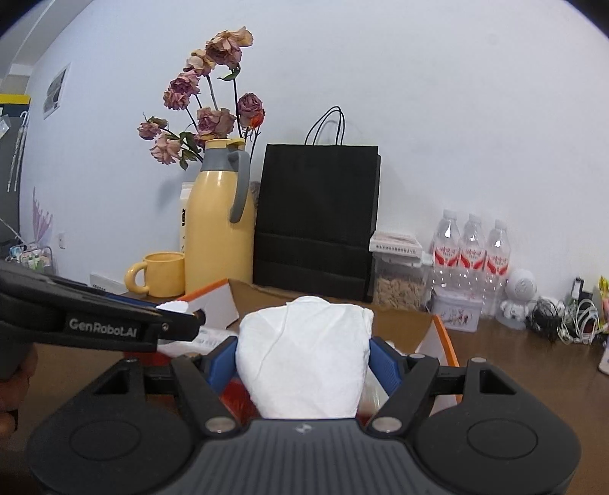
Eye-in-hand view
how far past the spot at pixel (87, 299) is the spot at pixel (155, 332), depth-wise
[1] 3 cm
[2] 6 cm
1
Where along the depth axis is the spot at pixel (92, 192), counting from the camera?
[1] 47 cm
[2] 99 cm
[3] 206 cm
2
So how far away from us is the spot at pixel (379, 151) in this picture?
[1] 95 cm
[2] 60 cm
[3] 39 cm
2
